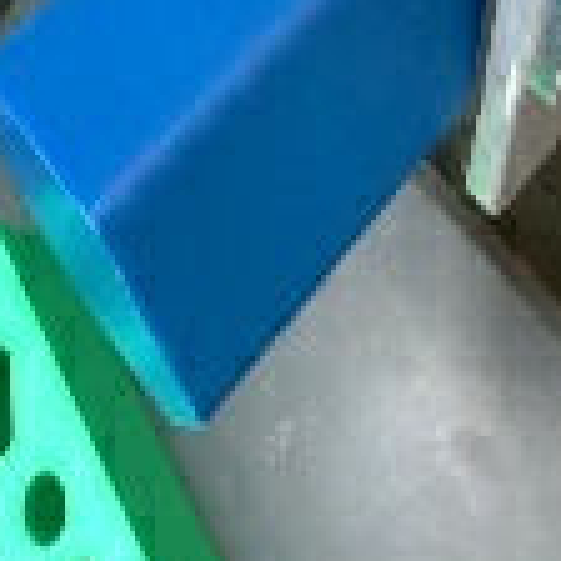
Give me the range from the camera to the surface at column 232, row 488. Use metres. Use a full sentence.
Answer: The range from the camera to the surface at column 232, row 488 is 0.348 metres.
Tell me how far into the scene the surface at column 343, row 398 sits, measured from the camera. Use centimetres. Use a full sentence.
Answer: The distance between the lens and the surface at column 343, row 398 is 33.1 centimetres.
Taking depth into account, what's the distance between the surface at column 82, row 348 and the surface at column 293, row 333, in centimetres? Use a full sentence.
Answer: Taking depth into account, the surface at column 82, row 348 and the surface at column 293, row 333 are 9.2 centimetres apart.
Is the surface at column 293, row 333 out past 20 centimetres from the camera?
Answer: yes
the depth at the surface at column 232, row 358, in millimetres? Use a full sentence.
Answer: The estimated depth of the surface at column 232, row 358 from the camera is 119 millimetres.
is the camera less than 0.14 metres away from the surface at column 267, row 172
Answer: yes
